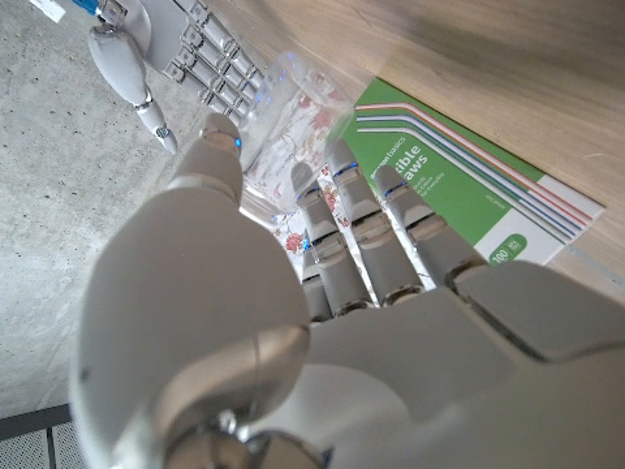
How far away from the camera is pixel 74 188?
70.4cm

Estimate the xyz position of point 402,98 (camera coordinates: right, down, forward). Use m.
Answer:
(0.079, -0.110, 0.265)

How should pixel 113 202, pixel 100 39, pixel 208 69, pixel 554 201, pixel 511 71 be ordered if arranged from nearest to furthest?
pixel 511 71, pixel 554 201, pixel 100 39, pixel 208 69, pixel 113 202

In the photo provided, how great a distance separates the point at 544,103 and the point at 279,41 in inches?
16.33

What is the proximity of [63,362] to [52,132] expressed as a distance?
0.875 meters

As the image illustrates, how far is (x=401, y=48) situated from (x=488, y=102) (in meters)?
0.068

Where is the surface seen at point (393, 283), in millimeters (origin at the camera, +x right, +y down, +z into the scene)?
(29, 16, 107)

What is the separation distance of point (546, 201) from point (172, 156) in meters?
0.865

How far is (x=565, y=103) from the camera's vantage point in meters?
0.141

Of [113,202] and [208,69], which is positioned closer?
[208,69]

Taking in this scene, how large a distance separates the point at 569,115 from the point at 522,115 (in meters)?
0.028

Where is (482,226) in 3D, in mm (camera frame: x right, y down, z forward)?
(119, -5, 215)

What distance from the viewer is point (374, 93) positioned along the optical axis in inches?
11.11

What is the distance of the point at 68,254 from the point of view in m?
0.797

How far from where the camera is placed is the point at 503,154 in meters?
0.218

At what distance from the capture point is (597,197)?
0.184m

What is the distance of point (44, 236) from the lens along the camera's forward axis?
28.59 inches

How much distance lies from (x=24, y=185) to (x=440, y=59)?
877 millimetres

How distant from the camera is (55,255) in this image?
0.776 meters

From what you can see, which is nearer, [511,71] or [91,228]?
[511,71]

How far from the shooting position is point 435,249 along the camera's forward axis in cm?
10.6

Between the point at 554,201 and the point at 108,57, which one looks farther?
the point at 108,57

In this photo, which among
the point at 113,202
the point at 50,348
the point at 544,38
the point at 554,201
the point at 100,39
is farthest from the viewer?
the point at 50,348
